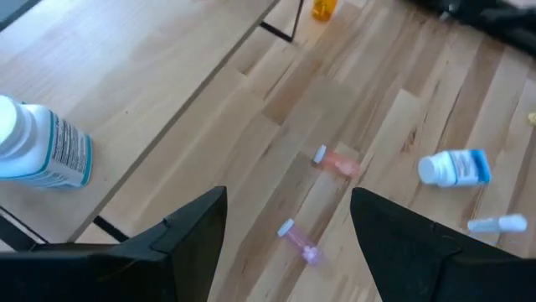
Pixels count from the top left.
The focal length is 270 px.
Would the small white bottle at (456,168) have to shift to the right or to the left to be centred horizontally in the shot?
=> Left
In this photo, which way must the small white bottle travel vertically to reach the round white cap at (289,222): up or down?
=> Down
To end up at the small white bottle, should the round white cap at (289,222) be nudged left or right?
=> Right
